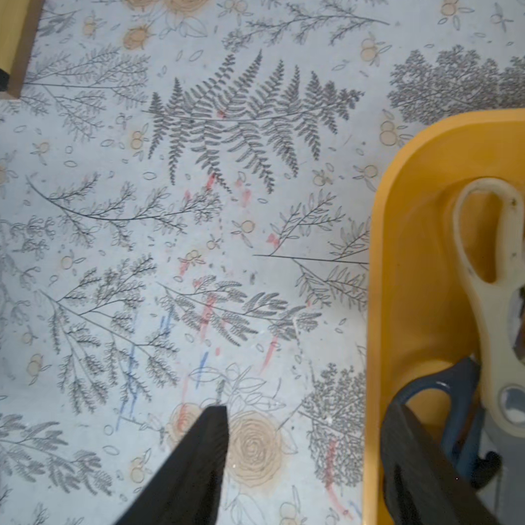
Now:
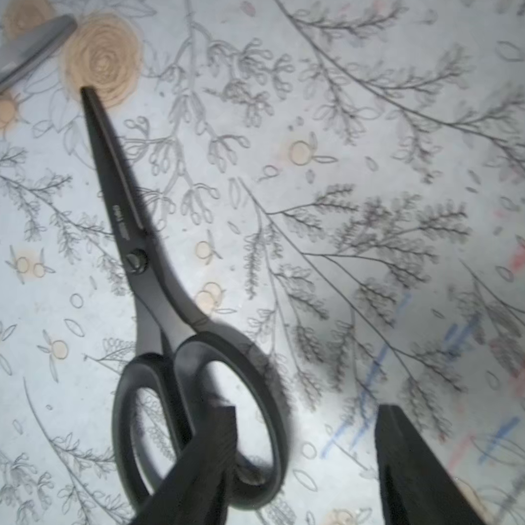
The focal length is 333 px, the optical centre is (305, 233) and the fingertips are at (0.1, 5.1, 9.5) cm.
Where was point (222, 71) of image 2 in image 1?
[19, 238]
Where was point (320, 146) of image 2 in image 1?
[76, 254]
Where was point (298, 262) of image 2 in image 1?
[78, 321]
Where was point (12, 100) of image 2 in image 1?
out of view
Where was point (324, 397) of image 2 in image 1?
[109, 392]
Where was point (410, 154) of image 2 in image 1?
[119, 240]
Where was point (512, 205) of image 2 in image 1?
[171, 244]
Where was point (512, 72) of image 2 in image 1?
[153, 184]
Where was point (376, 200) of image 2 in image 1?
[109, 270]
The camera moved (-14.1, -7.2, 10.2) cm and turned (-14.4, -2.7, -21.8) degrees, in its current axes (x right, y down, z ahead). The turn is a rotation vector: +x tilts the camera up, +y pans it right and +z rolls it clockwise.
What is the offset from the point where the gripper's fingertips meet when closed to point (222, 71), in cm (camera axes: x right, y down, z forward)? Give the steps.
In image 1: (19, 238)
Lens distortion: small
Corrected for the turn = (19, 238) rotated by (14.4, 2.7, 21.8) degrees = (61, 47)
Disparity in x = 61 - 222 = -161 px
Pixels from centre = 61 - 305 = -244 px
Depth = (focal length × move right - pixels from centre × move ahead) / disparity = (333 × (-14.1) - (-244) × 10.2) / (-161) = (-4695.3 - (-2488.8)) / (-161) = -2206.5 / (-161) = 13.7 cm
Right of the camera ≈ -3.4 cm
Down from the camera ≈ -6.2 cm
From the fingertips = (right, down, depth) - fingertips = (-3.4, -6.2, 13.7) - (0.1, 5.1, 9.5) = (-3.5, -11.3, 4.2) cm
Between the fingers? no
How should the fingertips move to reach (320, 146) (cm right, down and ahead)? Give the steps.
In image 1: (76, 254)
Lens distortion: small
Corrected for the turn = (76, 254) rotated by (14.4, 2.7, 21.8) degrees = (112, 86)
Disparity in x = 112 - 320 = -208 px
Pixels from centre = 112 - 305 = -193 px
Depth = (focal length × move right - pixels from centre × move ahead) / disparity = (333 × (-14.1) - (-193) × 10.2) / (-208) = (-4695.3 - (-1968.6)) / (-208) = -2726.7 / (-208) = 13.1 cm
Right of the camera ≈ 0.6 cm
Down from the camera ≈ -3.2 cm
From the fingertips = (right, down, depth) - fingertips = (0.6, -3.2, 13.1) - (0.1, 5.1, 9.5) = (0.5, -8.3, 3.6) cm
Between the fingers? no
